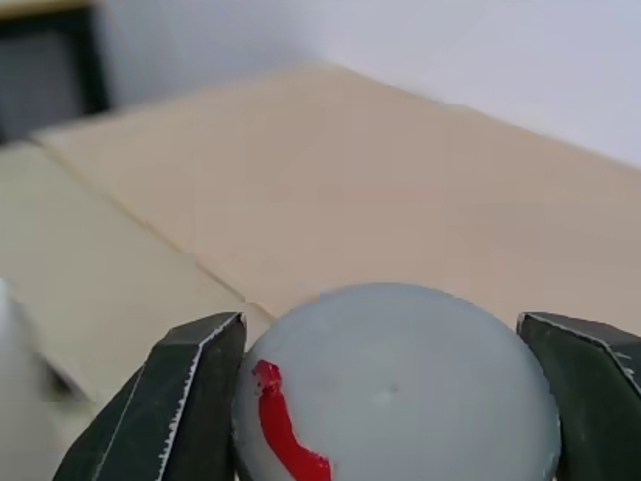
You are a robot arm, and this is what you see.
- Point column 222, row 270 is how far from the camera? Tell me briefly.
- 44.9 cm or so.
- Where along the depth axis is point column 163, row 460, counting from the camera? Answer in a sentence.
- The camera is 6.0 cm from point column 163, row 460.
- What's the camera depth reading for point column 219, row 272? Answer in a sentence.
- Point column 219, row 272 sits about 44.7 cm away.
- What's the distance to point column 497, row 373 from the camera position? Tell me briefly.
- Depth: 8.7 cm.
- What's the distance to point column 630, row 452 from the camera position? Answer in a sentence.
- That's 6.6 cm.
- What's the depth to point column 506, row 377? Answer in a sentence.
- It's roughly 8.7 cm from the lens.
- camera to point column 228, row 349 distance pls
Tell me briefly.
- Close to 8.6 cm.
